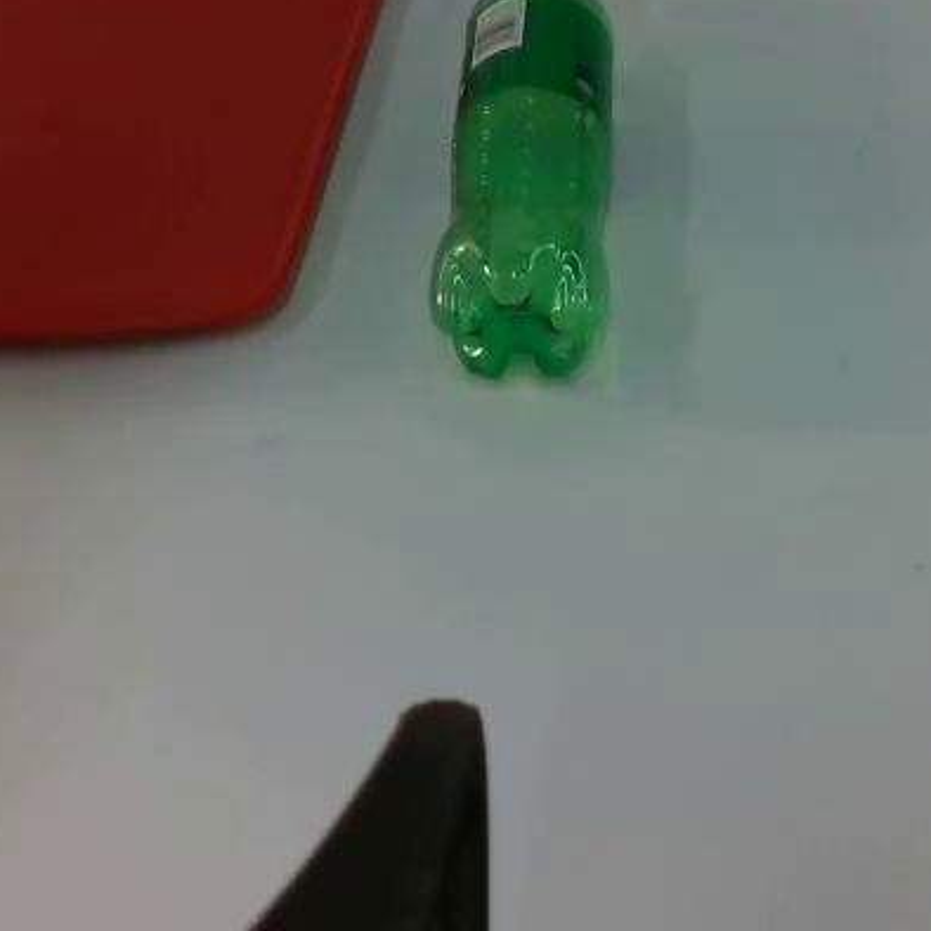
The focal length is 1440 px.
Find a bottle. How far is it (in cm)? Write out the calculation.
Location: (521, 275)
Edges: (451, 142), (607, 146)
Apparent size = √((607 − 451)² + (146 − 142)²) = 156 px
Physical size ≈ 5.7 cm
Depth = focal length × physical size ÷ apparent size = 1440 × 5.7 ÷ 156 = 52.6 cm
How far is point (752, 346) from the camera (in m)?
0.515
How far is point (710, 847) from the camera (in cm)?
39.7
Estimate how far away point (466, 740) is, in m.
0.107
